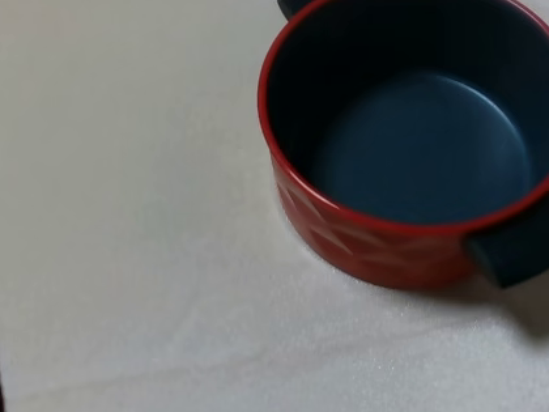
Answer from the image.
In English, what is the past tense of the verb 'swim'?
swam

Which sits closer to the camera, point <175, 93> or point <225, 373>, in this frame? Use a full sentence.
Out of point <175, 93> and point <225, 373>, closest to the camera is point <225, 373>.

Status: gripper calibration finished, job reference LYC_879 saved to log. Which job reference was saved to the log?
LYC_879

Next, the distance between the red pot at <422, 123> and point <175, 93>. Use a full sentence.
The segment joining the red pot at <422, 123> and point <175, 93> has a length of 13.9 cm.

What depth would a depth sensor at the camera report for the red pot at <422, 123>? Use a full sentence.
In camera coordinates, the red pot at <422, 123> has a depth of 42.4 cm.

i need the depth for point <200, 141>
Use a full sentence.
The distance between the lens and point <200, 141> is 43.1 cm.

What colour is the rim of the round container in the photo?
red

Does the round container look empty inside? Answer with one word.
yes

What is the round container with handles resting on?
a whitish surface

